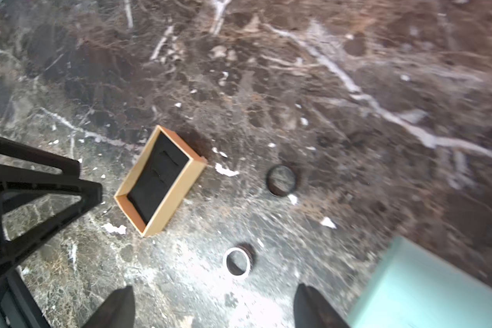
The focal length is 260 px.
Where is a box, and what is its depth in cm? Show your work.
Position in the image: (170, 165)
Edge pixels: (130, 221), (184, 141)
Apparent size = √((184 - 130)² + (221 - 141)²) = 97 px
Real size ≈ 8.2 cm
Distance = focal length · real size / apparent size = 260 · 8.2 / 97 = 22.0 cm
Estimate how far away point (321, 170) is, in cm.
18.8
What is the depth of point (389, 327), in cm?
14.9
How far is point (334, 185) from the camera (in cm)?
18.3
